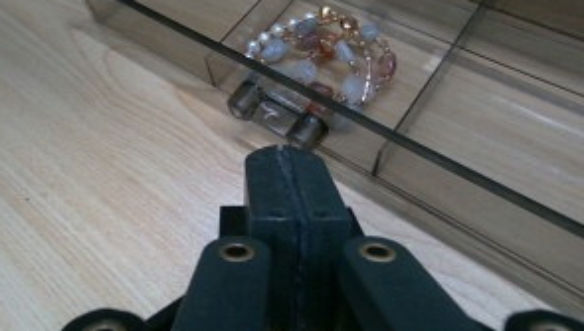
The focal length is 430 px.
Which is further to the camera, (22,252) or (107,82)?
(107,82)

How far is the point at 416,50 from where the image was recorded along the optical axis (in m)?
0.176

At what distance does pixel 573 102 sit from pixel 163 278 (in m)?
0.154

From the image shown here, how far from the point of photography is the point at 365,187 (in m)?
0.149

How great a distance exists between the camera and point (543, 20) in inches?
7.09

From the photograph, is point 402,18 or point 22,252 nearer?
point 22,252

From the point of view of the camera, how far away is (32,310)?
0.431 feet

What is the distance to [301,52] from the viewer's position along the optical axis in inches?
7.00

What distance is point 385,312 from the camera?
59mm

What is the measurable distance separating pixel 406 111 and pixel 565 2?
0.279ft

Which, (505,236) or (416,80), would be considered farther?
(416,80)

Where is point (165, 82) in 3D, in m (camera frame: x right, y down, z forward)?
(-0.053, -0.035, 0.174)

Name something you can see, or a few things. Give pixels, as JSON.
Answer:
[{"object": "bead bracelet", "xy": [323, 52]}]

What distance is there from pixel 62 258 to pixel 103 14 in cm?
10.6

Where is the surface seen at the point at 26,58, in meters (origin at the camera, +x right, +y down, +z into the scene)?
(-0.123, -0.050, 0.185)

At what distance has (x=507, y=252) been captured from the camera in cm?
13.8

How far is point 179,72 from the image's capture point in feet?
0.581

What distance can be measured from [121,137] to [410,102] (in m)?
0.111
